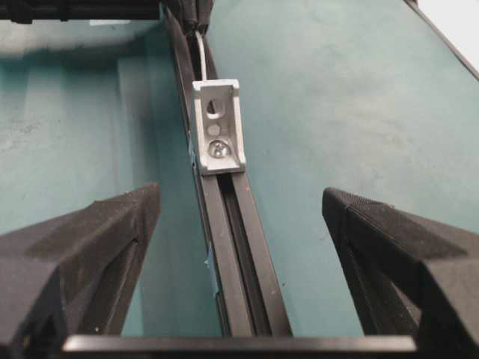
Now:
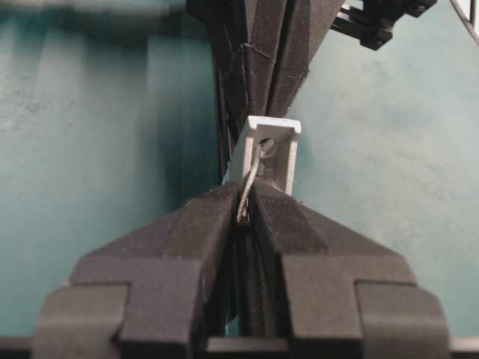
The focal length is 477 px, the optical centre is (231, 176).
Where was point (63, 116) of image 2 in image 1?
[53, 131]
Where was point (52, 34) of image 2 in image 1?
[34, 71]
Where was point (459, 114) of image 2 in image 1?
[408, 75]
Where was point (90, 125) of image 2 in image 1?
[77, 134]
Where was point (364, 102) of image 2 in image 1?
[319, 79]
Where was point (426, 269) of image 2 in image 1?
[393, 202]
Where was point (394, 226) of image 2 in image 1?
[358, 173]
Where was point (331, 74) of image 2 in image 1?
[285, 62]
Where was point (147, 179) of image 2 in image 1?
[131, 168]
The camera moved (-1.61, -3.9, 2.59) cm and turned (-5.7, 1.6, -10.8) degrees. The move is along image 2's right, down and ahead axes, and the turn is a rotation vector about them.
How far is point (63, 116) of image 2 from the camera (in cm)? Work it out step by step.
Match in image 1: (53, 131)
Lens distortion: small
Corrected for the turn = (53, 131) rotated by (5.7, -1.6, 10.8) degrees = (51, 47)
Shift in y = 47 - 116 = -69 px
Pixels from centre = 47 - 176 = -129 px
Depth = (focal length * move down - pixels from centre * move ahead) / shift = (477 * (-3.9) - (-129) * 2.59) / (-69) = (-1860.3 - (-334.11)) / (-69) = -1526.19 / (-69) = 22.1 cm
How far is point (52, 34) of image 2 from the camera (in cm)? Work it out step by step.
Match in image 1: (34, 71)
Lens distortion: small
Corrected for the turn = (34, 71) rotated by (5.7, -1.6, 10.8) degrees = (41, -20)
Shift in y = -20 - 34 = -54 px
Pixels from centre = -20 - 176 = -196 px
Depth = (focal length * move down - pixels from centre * move ahead) / shift = (477 * (-3.9) - (-196) * 2.59) / (-54) = (-1860.3 - (-507.64)) / (-54) = -1352.66 / (-54) = 25.0 cm
